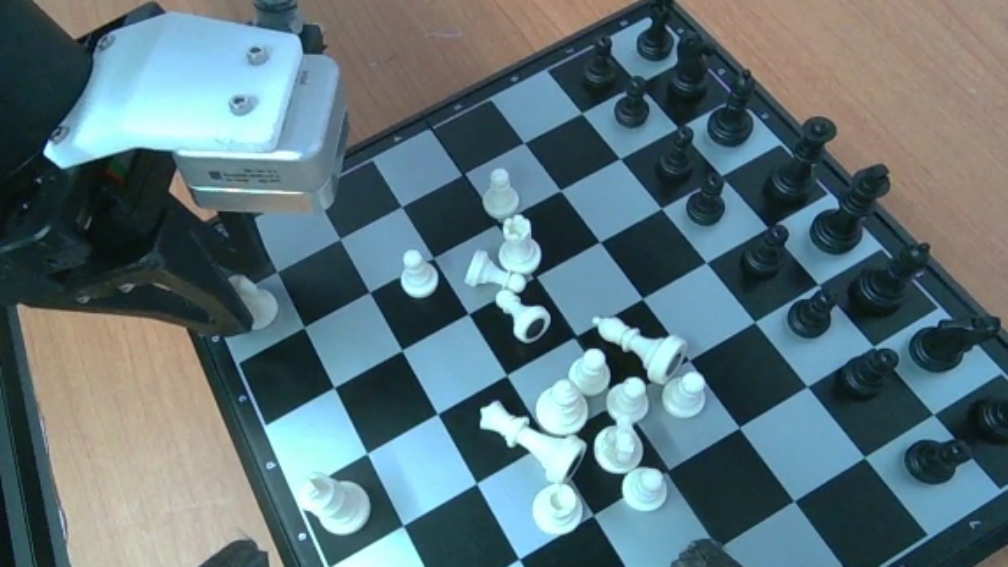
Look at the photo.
Looking at the picture, what's the actual width of the black square at (854,509)?
A. 0.5 centimeters
B. 1.6 centimeters
C. 3.0 centimeters
D. 0.9 centimeters
Answer: C
What's the camera depth reading for the white pawn at (521,256)?
A. 28.5 centimeters
B. 58.5 centimeters
Answer: A
How far back from the lens is the black square at (854,509)?
A. 12.4 centimeters
B. 3.2 centimeters
C. 6.4 centimeters
D. 24.3 centimeters
Answer: D
